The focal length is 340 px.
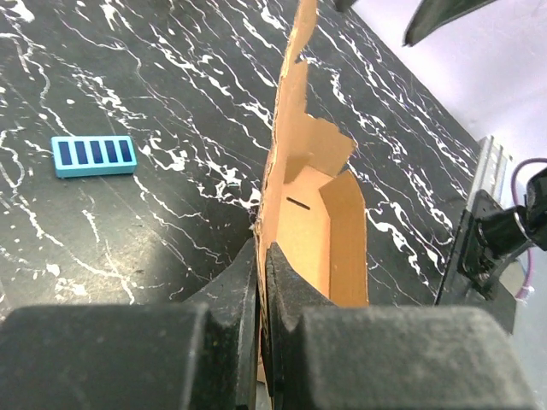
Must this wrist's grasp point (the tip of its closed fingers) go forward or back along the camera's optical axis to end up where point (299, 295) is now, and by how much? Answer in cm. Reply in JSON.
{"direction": "back", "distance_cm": 6.4}

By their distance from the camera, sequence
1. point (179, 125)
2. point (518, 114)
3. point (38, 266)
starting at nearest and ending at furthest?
point (38, 266) → point (179, 125) → point (518, 114)

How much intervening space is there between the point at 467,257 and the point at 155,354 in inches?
20.66

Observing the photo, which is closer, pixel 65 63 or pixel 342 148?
pixel 65 63

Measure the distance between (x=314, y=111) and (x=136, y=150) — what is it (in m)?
0.245

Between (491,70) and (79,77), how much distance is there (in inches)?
26.98

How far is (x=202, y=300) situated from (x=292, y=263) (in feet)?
0.811

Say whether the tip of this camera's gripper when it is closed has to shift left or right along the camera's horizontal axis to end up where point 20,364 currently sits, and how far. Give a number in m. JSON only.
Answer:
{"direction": "left", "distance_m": 0.020}

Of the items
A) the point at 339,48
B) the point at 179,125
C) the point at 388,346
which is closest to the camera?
the point at 388,346

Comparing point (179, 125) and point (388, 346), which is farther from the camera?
point (179, 125)

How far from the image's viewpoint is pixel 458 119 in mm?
670

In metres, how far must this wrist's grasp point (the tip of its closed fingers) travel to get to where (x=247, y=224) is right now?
0.171

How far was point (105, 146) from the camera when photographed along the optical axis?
0.880ft

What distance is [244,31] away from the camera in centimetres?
44.4

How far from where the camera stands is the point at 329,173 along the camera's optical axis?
39.6 centimetres

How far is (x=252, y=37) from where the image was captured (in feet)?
1.467

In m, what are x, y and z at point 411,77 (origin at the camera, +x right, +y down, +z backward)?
(0.275, -0.248, -0.634)

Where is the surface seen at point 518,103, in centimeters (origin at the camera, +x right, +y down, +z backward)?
(48.0, -19.8, -63.3)

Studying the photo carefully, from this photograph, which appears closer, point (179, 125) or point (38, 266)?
point (38, 266)

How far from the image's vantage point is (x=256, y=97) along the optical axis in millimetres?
400

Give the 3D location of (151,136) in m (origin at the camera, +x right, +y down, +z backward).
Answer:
(-0.107, -0.066, -0.309)

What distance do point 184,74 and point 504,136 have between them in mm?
657

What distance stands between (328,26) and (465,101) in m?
0.329

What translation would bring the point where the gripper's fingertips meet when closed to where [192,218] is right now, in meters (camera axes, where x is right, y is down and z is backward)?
(-0.064, -0.009, -0.146)

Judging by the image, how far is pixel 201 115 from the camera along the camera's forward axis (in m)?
0.348

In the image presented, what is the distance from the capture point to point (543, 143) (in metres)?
0.651

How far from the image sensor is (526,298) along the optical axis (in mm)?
504
